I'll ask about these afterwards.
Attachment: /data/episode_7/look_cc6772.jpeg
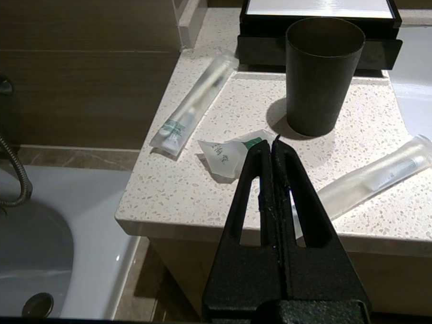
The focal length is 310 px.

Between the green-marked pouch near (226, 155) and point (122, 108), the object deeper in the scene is point (122, 108).
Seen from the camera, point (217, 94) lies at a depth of 42 cm.
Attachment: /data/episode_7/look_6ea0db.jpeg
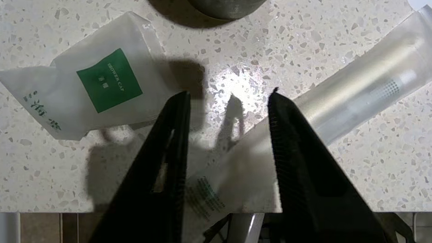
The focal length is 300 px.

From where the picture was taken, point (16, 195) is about 19 cm away.
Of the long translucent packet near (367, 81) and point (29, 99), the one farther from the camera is the long translucent packet near (367, 81).
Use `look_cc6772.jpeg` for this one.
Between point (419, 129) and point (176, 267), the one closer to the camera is point (176, 267).
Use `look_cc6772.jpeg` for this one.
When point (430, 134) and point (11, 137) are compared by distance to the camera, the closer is point (430, 134).
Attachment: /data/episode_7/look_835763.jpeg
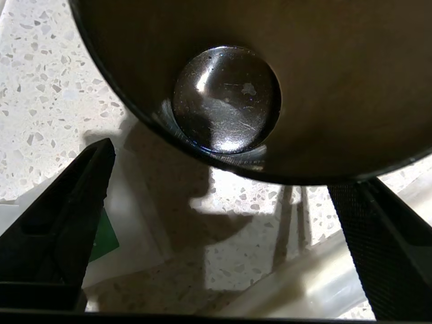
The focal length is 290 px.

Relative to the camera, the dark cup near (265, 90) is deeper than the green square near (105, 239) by 3 cm.
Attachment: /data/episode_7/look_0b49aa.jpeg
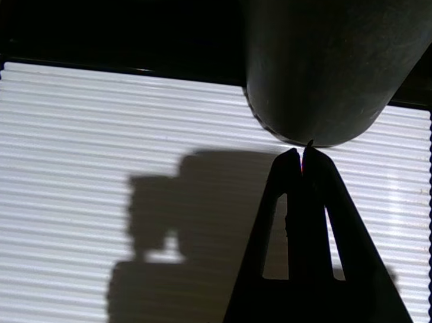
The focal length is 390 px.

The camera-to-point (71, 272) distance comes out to 16 cm.
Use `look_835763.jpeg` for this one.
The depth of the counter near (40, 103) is 15 cm.
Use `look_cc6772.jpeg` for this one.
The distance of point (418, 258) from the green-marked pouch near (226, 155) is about 23 cm.
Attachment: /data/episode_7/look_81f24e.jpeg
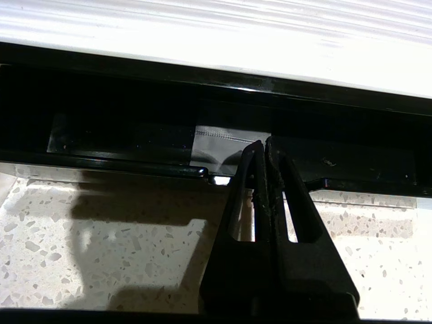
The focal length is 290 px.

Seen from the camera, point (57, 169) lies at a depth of 11 cm.
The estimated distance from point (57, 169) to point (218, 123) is 7 cm.
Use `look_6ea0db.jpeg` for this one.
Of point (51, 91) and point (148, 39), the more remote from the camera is point (148, 39).
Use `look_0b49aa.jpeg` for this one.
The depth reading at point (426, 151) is 17 cm.
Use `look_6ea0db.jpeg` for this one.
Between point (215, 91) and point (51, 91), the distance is 9 cm.
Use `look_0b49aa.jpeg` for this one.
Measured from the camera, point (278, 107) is 15 cm away.
